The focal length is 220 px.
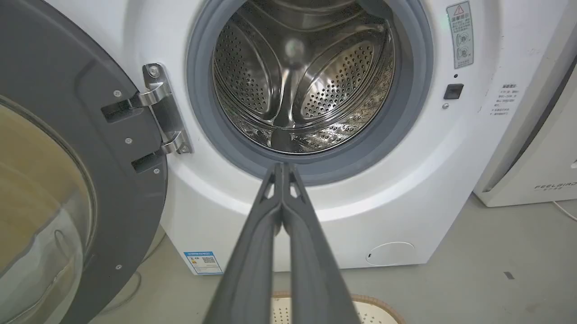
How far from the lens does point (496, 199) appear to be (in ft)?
2.246

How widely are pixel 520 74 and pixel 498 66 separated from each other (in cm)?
3.9

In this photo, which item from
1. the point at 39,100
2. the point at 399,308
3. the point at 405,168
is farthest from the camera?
the point at 399,308

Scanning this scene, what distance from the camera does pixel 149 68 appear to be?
11.28 inches

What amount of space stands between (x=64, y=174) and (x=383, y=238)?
544 millimetres

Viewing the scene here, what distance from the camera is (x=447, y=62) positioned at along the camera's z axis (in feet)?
0.946

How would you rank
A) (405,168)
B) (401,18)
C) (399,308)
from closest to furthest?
(401,18) < (405,168) < (399,308)

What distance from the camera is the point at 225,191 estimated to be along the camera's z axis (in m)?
0.423

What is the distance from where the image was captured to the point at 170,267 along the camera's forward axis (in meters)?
0.638

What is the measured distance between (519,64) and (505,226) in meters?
0.636

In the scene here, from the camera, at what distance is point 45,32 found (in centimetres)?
18.5

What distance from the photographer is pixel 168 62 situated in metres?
0.288

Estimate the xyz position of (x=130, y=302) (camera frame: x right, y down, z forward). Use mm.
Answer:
(-413, 384, 566)

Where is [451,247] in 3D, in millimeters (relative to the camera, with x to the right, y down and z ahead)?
(476, 261, 622)

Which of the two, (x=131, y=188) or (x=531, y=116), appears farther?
(x=531, y=116)

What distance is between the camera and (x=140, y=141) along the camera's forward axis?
27.9 centimetres

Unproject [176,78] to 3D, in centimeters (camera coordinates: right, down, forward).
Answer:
(-15.1, -10.8, 30.0)

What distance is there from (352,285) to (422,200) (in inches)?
11.78

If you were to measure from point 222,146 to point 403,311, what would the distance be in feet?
1.817

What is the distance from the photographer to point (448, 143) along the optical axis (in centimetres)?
35.3

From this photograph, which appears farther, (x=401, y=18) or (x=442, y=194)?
(x=442, y=194)

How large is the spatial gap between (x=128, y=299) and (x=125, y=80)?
0.612m

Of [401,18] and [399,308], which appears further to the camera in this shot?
[399,308]
